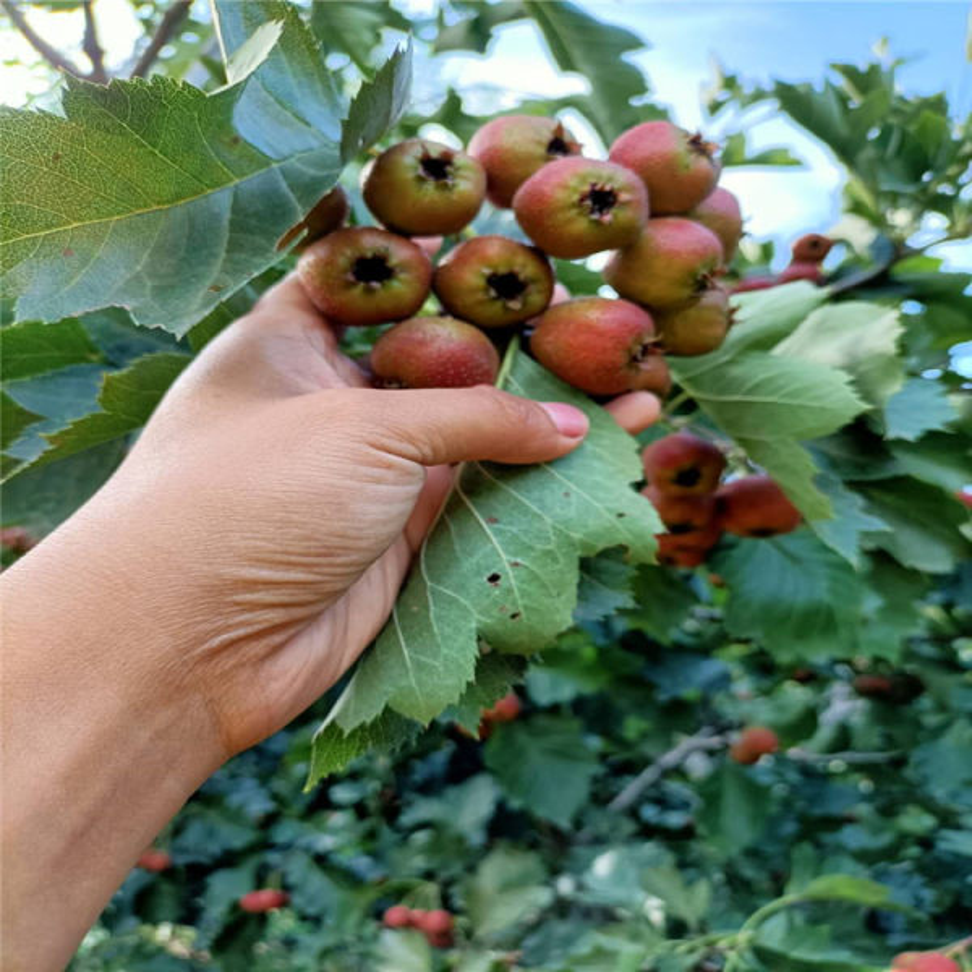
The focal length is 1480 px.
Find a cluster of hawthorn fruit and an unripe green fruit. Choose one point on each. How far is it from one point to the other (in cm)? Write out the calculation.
Cluster of hawthorn fruit: pixel (515, 274), depth ≈ 32.1 cm
Unripe green fruit: pixel (580, 208), depth ≈ 31.3 cm
Offset across the image ≈ 1.9 cm
Depth offset = 32.1 - 31.3 = 0.8 cm
Distance = √(offset across the image² + depth offset²) = √(1.9² + 0.8²) = 2.1 cm
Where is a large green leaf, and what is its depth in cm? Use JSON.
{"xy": [499, 567], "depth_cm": 30.4}
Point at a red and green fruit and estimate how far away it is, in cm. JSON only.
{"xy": [365, 276], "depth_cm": 31.6}
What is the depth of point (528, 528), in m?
0.310
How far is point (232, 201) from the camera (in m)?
0.294
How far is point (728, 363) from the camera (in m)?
0.362
